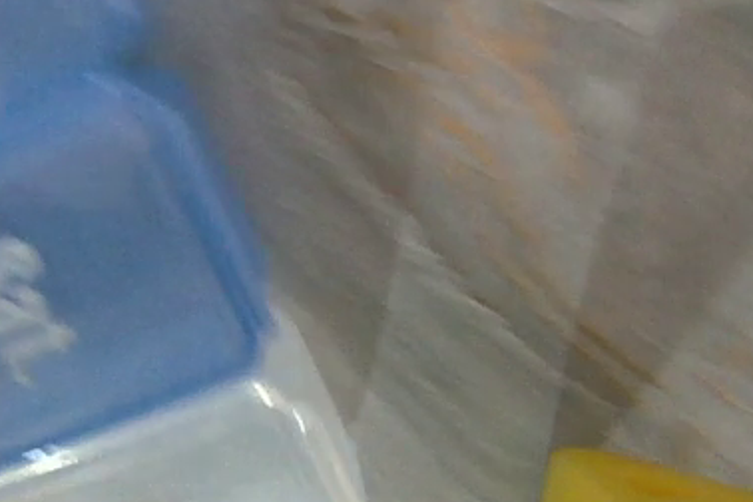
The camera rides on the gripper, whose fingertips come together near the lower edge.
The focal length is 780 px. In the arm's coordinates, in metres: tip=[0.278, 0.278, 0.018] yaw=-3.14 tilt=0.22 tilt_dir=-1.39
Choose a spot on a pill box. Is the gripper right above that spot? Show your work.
Pill box: pixel (0, 297)
Spot straight below the gripper: (272, 492)
Error right in the image ≈ -0.024 m
Error up in the image ≈ 0.031 m
Image right, in the arm's axes = (cos(yaw), sin(yaw)) = (cos(-3.14), sin(-3.14)) = (-1.000, -0.002)
Image up, in the arm's axes = (-sin(yaw), cos(yaw)) = (0.002, -1.000)
Move = error right · image right + error up · image up = -0.024 · (-1.000, -0.002) + 0.031 · (0.002, -1.000) = (0.024, -0.031) m
New position = tip + move = (0.278, 0.278) + (0.024, -0.031) = (0.302, 0.247) m
Length of the move = √(0.024² + (-0.031)²) = 0.039 m
Lined up (within 0.02 m)? 0.039 ≥ 0.02, so no
